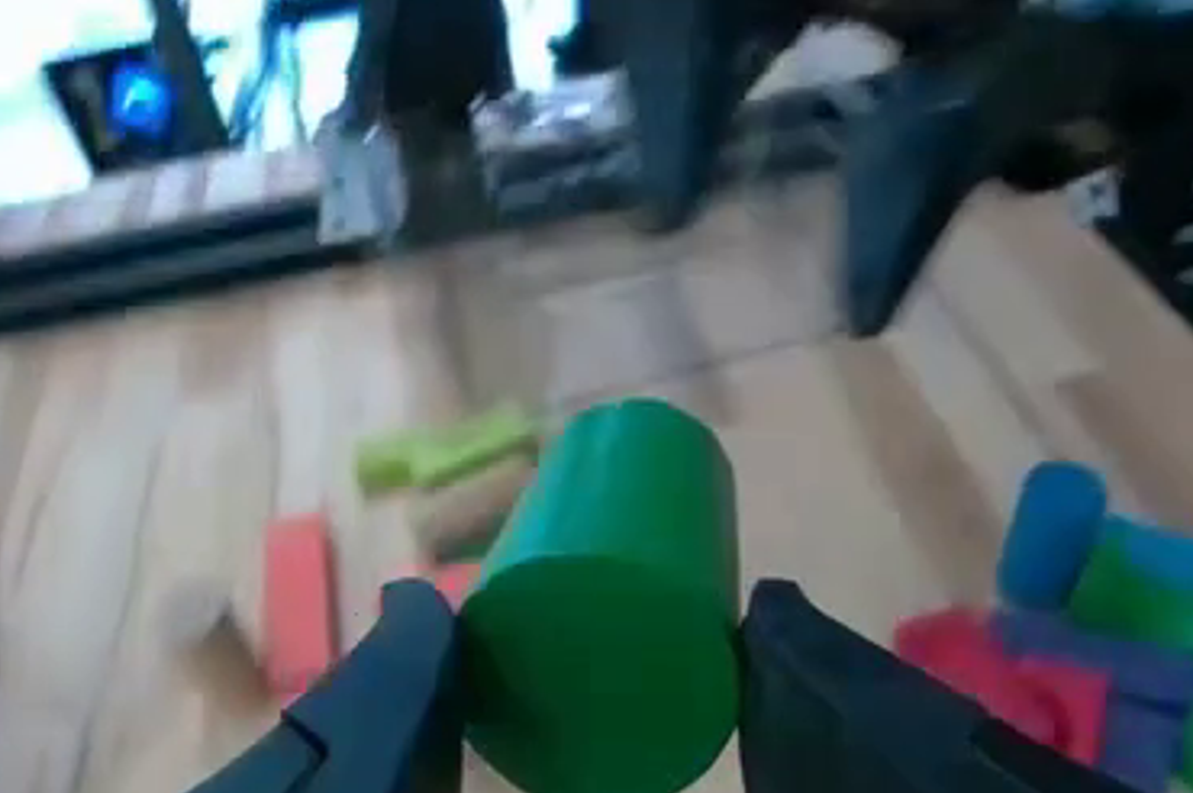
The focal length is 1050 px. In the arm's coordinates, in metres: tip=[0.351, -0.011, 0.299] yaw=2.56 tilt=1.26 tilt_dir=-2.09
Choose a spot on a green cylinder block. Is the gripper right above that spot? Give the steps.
Green cylinder block: at (601, 626)
Where the gripper would land: (593, 640)
Gap right in the picture ≈ 0.002 m
Gap up in the picture ≈ -0.006 m
Picture right, in the arm's axes = (cos(yaw), sin(yaw)) = (cos(2.56), sin(2.56)) = (-0.836, 0.549)
Picture up, in the arm's axes = (-sin(yaw), cos(yaw)) = (-0.549, -0.836)
Move = gap right × picture right + gap up × picture up = 0.002 × (-0.836, 0.549) + (-0.006) × (-0.549, -0.836) = (0.002, 0.006) m
New position = tip + move = (0.351, -0.011) + (0.002, 0.006) = (0.353, -0.005) m
Distance to move = √(0.002² + 0.006²) = 0.006 m
Lined up (within 0.02 m)? 0.006 < 0.02, so yes
